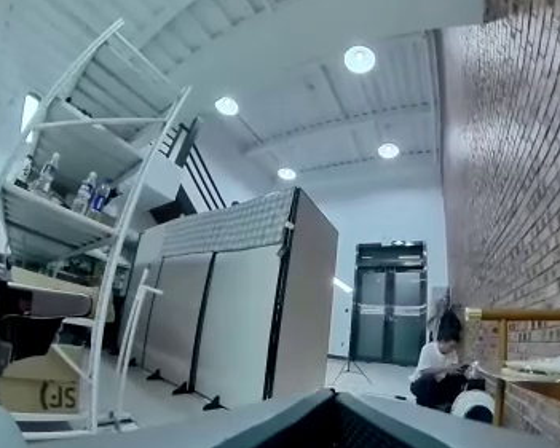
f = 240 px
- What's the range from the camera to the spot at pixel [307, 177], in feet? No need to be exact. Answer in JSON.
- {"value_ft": 22}
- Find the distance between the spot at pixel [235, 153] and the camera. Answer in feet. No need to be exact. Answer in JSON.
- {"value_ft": 18}
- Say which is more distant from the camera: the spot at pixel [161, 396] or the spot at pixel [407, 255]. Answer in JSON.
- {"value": "spot at pixel [407, 255]"}
